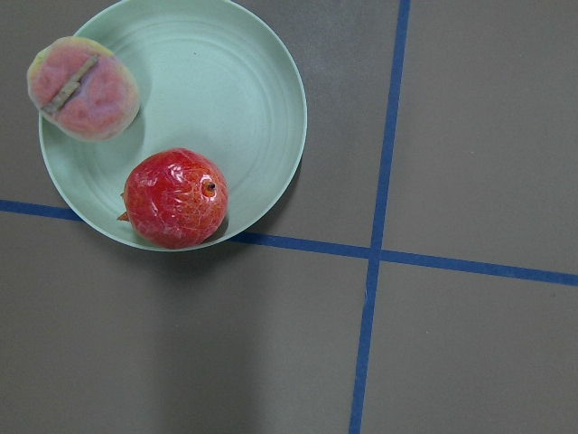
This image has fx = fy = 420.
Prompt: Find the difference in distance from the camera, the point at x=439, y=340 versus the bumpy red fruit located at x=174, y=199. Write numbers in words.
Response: Seven centimetres

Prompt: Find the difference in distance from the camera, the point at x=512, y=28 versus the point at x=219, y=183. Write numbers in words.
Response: Seven centimetres

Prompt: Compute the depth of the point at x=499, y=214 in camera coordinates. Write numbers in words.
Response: Thirty-nine centimetres

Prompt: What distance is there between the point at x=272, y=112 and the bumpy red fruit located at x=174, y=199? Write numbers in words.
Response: Thirteen centimetres

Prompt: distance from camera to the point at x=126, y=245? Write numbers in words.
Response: Thirty-eight centimetres

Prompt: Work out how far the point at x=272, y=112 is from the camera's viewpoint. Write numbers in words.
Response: Thirty-eight centimetres

